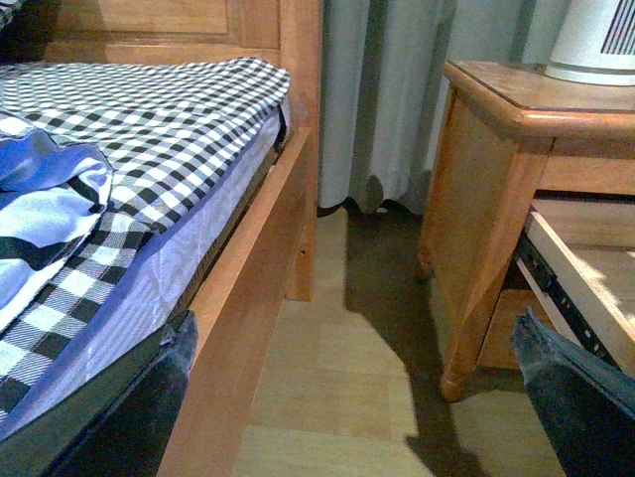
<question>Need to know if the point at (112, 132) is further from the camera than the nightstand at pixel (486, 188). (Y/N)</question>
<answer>N.</answer>
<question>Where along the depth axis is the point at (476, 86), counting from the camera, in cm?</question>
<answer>About 54.4 centimetres.</answer>
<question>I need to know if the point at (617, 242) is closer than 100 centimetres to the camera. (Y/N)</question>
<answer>Y.</answer>
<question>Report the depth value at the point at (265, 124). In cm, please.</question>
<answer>46.7 centimetres.</answer>
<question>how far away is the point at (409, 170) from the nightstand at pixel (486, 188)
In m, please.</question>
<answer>I'd say 0.632 metres.</answer>
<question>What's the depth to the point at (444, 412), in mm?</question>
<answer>It's 647 millimetres away.</answer>
